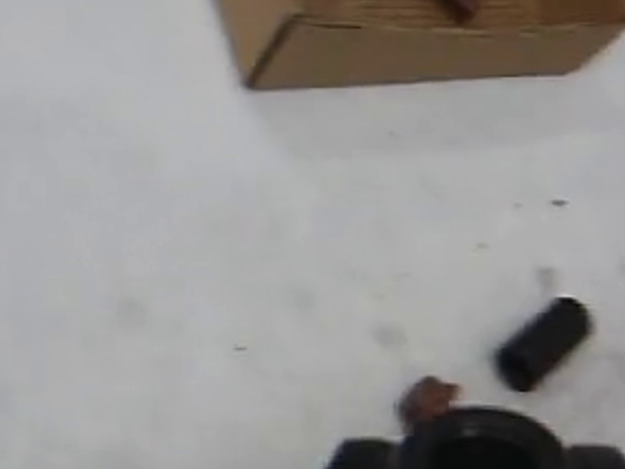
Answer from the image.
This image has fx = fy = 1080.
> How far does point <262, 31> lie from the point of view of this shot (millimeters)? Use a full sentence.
The camera sees point <262, 31> at a depth of 336 mm.
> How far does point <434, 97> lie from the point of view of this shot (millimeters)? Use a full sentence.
The camera sees point <434, 97> at a depth of 380 mm.
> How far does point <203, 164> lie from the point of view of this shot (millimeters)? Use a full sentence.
The camera sees point <203, 164> at a depth of 331 mm.
